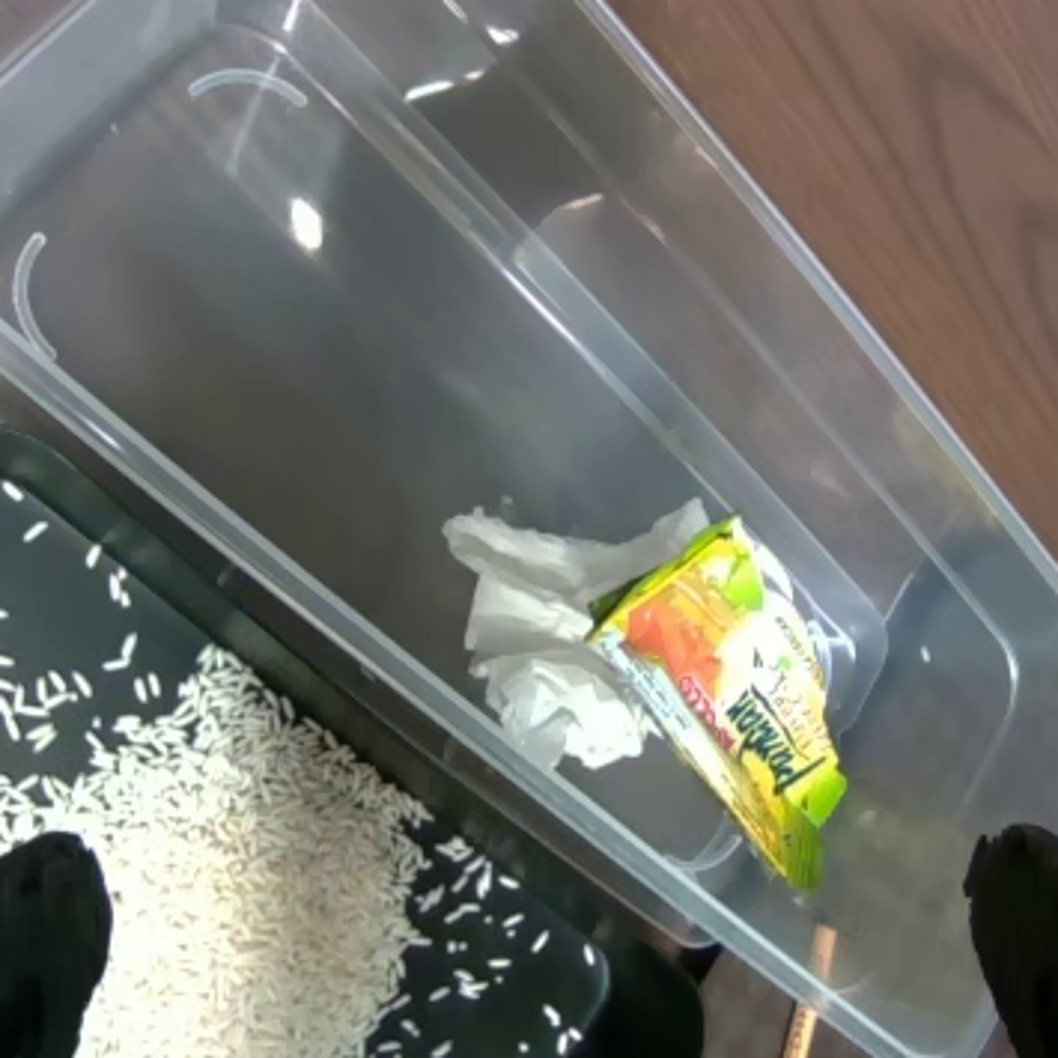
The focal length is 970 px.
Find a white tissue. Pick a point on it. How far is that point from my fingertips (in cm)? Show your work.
Where the fingertips would meet: at (522, 881), depth ≈ 9.5 cm
White tissue: at (555, 698), depth ≈ 26.2 cm
Ahead = object depth - fingertip depth = 26.2 - 9.5 = 16.7 cm
Right of the fingertips ≈ 0.7 cm
Down from the fingertips ≈ 1.0 cm
Straight-line distance = √(ahead² + right² + down²) = √(16.7² + 0.7² + 1.0²) = 16.7 cm
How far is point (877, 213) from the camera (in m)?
0.38
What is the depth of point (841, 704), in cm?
35.0
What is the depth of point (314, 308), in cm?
27.1
